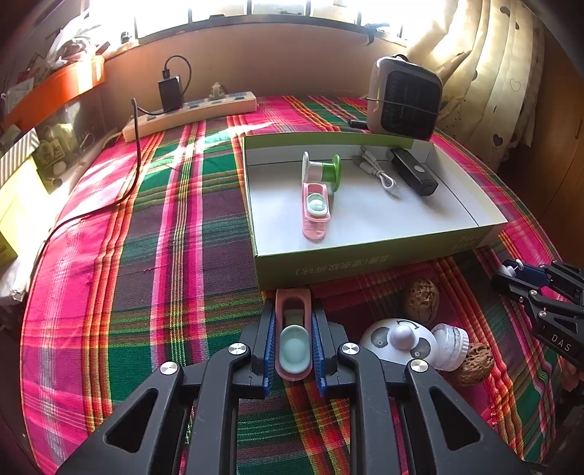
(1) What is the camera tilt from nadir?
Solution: 41 deg
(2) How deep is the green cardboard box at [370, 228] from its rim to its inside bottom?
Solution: 36 mm
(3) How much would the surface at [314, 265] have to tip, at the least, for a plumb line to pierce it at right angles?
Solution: 89 deg
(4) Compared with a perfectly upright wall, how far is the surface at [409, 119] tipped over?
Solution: 6 deg
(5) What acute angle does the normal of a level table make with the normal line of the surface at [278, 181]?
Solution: 2 deg
